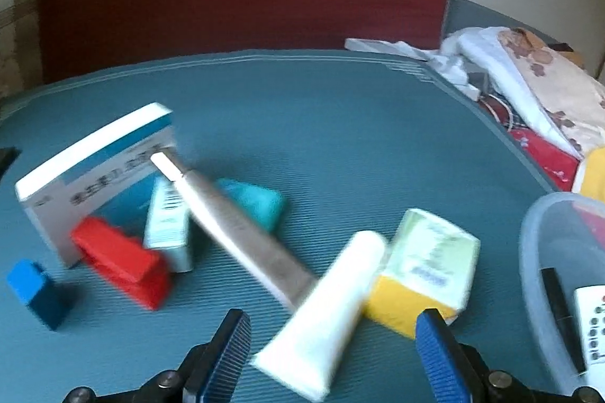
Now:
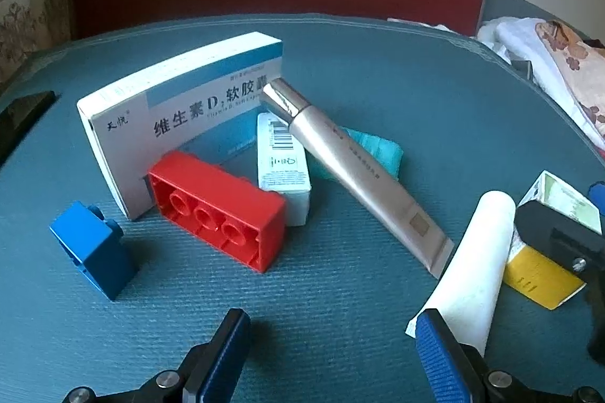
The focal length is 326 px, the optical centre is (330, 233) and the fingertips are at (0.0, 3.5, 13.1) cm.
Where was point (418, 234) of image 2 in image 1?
[280, 276]
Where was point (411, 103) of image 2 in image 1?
[316, 142]
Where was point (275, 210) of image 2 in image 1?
[148, 267]
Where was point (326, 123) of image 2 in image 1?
[201, 185]
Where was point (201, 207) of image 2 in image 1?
[104, 263]
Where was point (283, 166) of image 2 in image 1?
[167, 225]
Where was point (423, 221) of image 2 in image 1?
[285, 265]
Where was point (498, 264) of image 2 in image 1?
[353, 301]
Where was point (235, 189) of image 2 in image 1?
[124, 249]
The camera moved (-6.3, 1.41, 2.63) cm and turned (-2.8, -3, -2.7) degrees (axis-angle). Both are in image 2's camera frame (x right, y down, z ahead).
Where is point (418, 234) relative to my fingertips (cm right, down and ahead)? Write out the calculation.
In image 1: (280, 276)
Lens distortion: small
Corrected for the turn = (280, 276) rotated by (2.8, 3, 2.7) degrees = (296, 258)
Shift in x = 296 - 418 = -122 px
Pixels from centre = 296 - 330 = -34 px
Depth = (focal length * move right - pixels from centre * move ahead) / shift = (326 * (-6.3) - (-34) * 2.63) / (-122) = (-2053.8 - (-89.42)) / (-122) = -1964.38 / (-122) = 16.1 cm
Right of the camera = (x - centre x) * depth / focal length = (418 - 330) * 16.1 / 326 = 4.3 cm
Down from the camera = (y - centre y) * depth / focal length = (234 - 233) * 16.1 / 326 = 0.0 cm
From the fingertips = (right, down, depth) - fingertips = (4.3, 0.0, 16.1) - (0.0, 3.5, 13.1) = (4.3, -3.5, 3.0) cm
Would the fingertips close on that exact spot? no
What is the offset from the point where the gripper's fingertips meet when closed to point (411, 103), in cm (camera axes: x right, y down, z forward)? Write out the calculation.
In image 1: (316, 142)
Lens distortion: too large to triangulate
Depth ≈ 25.8 cm
Right of the camera ≈ 6.9 cm
Down from the camera ≈ -11.2 cm
From the fingertips = (right, down, depth) - fingertips = (6.9, -11.2, 25.8) - (0.0, 3.5, 13.1) = (6.9, -14.7, 12.7) cm
Would the fingertips close on that exact spot? no
